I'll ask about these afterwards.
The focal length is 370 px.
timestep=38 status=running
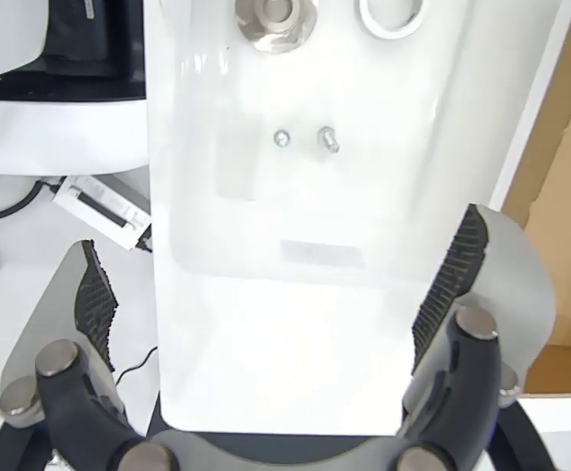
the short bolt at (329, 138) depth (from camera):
11.4 in
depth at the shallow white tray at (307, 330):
15.2 in
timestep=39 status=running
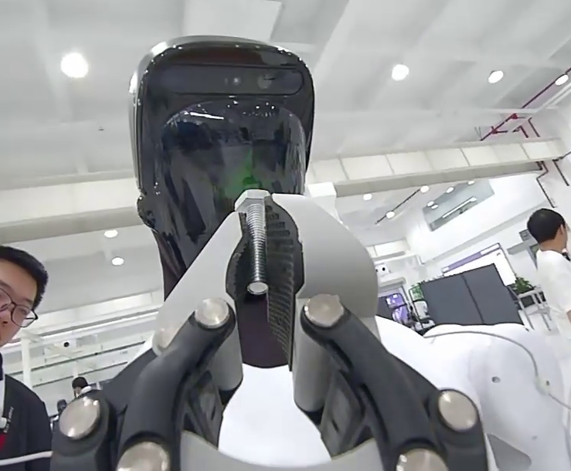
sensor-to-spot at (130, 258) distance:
233.3 in
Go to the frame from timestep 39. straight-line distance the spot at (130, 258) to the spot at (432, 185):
198.6 in
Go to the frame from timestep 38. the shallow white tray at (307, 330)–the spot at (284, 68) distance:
9.9 in
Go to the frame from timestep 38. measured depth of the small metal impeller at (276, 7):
9.1 in
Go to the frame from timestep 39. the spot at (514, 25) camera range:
169.9 in
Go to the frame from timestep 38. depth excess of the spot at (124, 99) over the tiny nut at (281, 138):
13.2 in
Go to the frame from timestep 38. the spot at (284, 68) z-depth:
10.5 in
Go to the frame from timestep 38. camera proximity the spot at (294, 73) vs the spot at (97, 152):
the spot at (294, 73)
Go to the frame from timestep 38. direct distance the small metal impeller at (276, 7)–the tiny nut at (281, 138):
3.6 in
